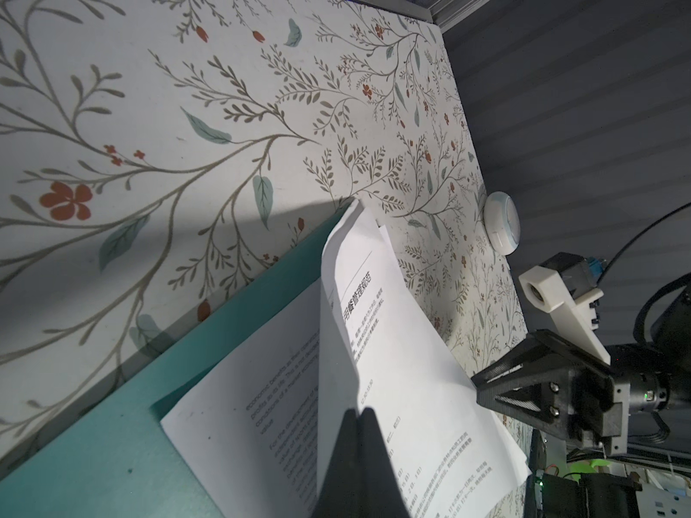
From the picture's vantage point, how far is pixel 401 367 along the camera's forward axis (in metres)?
0.256

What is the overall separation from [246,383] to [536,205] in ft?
2.106

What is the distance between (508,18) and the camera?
0.494 metres

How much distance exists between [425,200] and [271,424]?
0.286m

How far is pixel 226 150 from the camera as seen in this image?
0.177 m

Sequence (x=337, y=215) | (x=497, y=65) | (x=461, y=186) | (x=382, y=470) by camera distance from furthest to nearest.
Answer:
(x=497, y=65) → (x=461, y=186) → (x=337, y=215) → (x=382, y=470)

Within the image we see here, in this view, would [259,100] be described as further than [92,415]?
Yes

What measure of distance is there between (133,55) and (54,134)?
0.054 m

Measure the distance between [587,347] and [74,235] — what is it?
35.5 centimetres

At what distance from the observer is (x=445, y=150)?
1.415 feet

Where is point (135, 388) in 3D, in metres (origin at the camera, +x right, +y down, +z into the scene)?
(-0.088, 0.051, 0.126)

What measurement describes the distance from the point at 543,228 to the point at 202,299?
2.187ft

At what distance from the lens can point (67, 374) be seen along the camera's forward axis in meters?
0.116

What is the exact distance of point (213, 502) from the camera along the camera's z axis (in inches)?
5.54

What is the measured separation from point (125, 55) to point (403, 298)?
0.817ft

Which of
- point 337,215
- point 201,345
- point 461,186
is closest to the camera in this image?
point 201,345

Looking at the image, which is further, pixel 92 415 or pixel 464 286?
pixel 464 286

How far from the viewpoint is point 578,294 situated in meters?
0.235

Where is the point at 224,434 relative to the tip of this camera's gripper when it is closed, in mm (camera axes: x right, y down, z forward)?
(-64, 31, 54)

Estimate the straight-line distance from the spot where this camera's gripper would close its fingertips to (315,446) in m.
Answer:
0.115

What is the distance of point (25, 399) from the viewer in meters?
0.107

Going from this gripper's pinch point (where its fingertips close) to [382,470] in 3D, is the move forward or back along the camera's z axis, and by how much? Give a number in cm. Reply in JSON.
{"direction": "back", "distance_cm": 2.6}

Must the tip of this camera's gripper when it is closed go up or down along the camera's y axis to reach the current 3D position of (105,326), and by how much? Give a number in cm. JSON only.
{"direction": "up", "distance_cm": 2.4}

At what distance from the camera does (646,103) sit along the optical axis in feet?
1.443

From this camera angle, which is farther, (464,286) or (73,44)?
(464,286)

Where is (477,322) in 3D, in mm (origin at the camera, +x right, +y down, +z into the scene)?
(199, 89, 427)

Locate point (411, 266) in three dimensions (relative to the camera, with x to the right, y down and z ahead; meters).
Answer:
(0.072, 0.008, 0.311)
